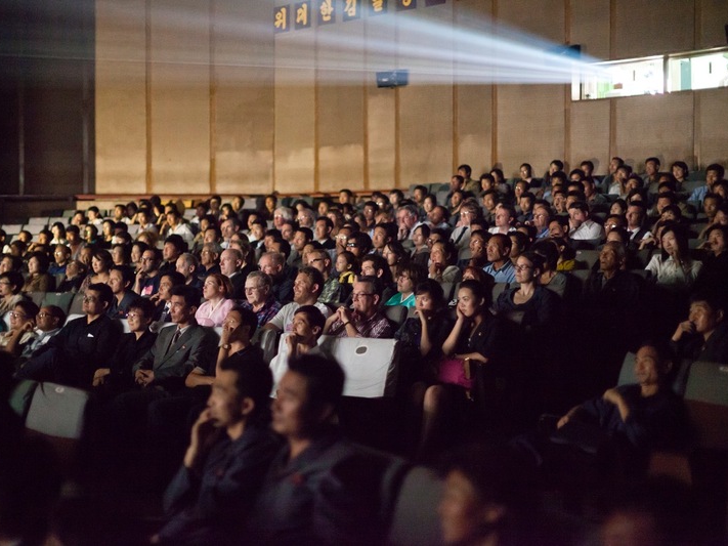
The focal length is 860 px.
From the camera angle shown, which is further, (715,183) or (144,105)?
(144,105)

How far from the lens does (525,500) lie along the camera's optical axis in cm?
149

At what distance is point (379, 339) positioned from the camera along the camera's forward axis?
119 inches

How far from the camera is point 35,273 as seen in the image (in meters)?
5.55

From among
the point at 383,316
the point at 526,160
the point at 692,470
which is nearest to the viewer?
the point at 692,470

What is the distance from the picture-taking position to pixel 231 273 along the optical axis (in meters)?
4.74

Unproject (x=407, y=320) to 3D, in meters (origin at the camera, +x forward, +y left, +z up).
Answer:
(3.46, -0.17, -0.19)

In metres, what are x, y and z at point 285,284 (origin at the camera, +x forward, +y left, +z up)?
(4.43, 0.41, -0.06)

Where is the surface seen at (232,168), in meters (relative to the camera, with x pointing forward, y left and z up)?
(10.23, 1.57, 1.25)

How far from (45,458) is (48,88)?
9.02 meters

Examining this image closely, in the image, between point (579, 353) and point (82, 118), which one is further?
point (82, 118)

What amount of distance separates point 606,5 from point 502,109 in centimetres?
139

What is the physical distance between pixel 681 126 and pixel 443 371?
219 inches

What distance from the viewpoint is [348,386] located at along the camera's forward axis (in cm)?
296

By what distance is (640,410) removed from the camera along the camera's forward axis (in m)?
2.35

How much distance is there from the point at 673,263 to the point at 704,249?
0.29m

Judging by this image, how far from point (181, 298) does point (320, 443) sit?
6.34 feet

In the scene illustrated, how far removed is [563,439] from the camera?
2363mm

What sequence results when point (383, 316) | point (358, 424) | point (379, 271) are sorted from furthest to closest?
point (379, 271) → point (383, 316) → point (358, 424)

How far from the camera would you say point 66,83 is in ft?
33.6

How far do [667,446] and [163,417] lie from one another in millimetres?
1564

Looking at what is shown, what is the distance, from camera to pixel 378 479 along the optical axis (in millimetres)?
1647
